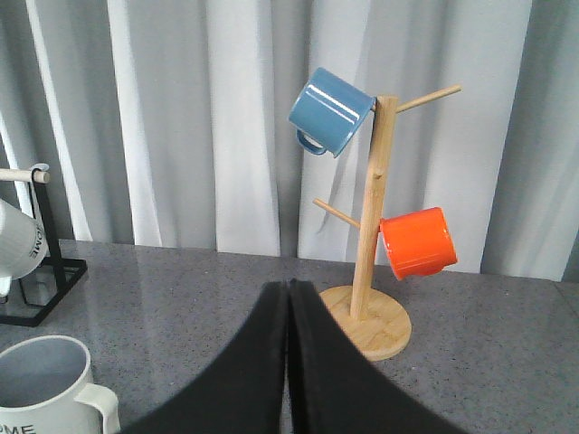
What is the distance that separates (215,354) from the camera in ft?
1.699

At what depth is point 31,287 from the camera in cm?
60.0

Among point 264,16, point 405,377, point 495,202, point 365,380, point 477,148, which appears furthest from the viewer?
point 495,202

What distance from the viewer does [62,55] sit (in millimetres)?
607

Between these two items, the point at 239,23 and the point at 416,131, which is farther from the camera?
the point at 416,131

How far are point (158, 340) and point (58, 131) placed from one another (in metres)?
0.336

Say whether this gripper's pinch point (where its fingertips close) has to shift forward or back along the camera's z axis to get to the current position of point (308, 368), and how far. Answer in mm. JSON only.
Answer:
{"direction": "back", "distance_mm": 43}

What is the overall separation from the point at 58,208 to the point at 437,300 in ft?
1.997

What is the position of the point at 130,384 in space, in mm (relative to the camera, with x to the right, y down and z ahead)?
(-165, 189, 475)

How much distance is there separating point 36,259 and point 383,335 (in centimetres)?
42.9

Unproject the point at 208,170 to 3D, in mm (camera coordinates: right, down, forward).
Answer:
(-123, -57, 705)

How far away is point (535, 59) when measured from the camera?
21.90 inches

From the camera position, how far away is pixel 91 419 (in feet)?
1.228

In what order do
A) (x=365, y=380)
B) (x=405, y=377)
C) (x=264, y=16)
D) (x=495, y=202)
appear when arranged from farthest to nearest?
1. (x=495, y=202)
2. (x=264, y=16)
3. (x=405, y=377)
4. (x=365, y=380)

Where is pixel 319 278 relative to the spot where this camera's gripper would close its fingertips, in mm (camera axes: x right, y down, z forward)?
(46, 75, 542)

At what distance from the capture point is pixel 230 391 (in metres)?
0.067

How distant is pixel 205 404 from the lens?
6.3 cm

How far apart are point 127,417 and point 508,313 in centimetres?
48.6

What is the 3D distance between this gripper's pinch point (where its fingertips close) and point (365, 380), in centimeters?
4.9

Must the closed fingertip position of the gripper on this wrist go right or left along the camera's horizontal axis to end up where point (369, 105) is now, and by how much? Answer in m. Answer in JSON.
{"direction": "right", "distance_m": 0.079}

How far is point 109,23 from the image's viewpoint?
57.2 cm

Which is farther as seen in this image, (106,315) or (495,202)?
(495,202)

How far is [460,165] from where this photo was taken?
23.92 inches

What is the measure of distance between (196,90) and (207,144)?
82mm

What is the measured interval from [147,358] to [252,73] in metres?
0.372

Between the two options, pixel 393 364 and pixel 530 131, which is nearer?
pixel 393 364

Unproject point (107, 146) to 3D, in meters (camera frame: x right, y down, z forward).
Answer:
(-0.277, -0.094, 0.693)
